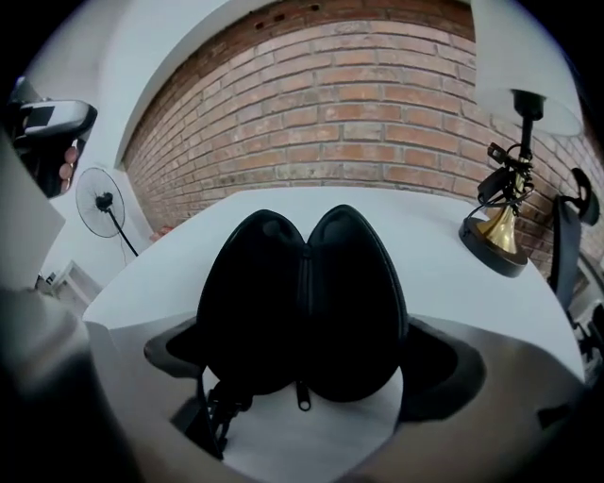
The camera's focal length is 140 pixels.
How long would a straight line from the spot at (213, 196) to the spot at (200, 130) be in inches?
Answer: 13.2
Determine whether the spot at (399, 186) is located at a distance greater than 7 in from the camera.
Answer: Yes
Is the spot at (429, 291) nearer to the camera than the spot at (213, 196), or the other way round?
Answer: spot at (429, 291)
Distance of the spot at (240, 208) from the lens in inches?
Answer: 13.8
Quick check: how far is the spot at (184, 309) from the spot at (240, 208) in inches?
Answer: 11.0
